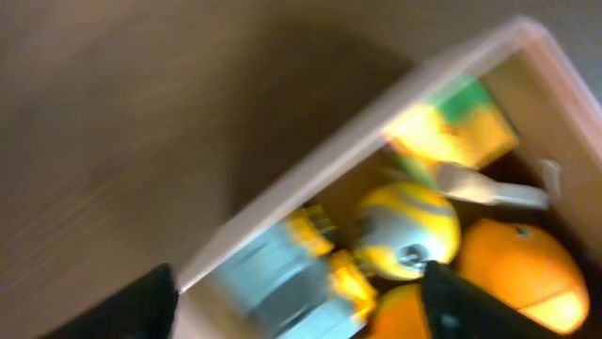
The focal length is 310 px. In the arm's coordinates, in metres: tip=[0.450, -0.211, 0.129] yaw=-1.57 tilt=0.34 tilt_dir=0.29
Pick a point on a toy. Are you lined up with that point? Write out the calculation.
Toy: at (408, 220)
Where the gripper would land: (318, 192)
Gap right in the picture: about 0.054 m
Gap up in the picture: about -0.005 m
Picture right, in the arm's axes = (cos(yaw), sin(yaw)) = (cos(-1.57), sin(-1.57)) = (0.001, -1.000)
Picture up, in the arm's axes = (-sin(yaw), cos(yaw)) = (1.000, 0.001)
Move = gap right * picture right + gap up * picture up = 0.054 * (0.001, -1.000) + (-0.005) * (1.000, 0.001) = (-0.005, -0.054) m
Target = tip + move = (0.450, -0.211) + (-0.005, -0.054) = (0.445, -0.265) m
Distance to move = sqrt((-0.005)^2 + (-0.054)^2) = 0.054 m
Lined up (within 0.02 m)? 0.054 >= 0.02, so no
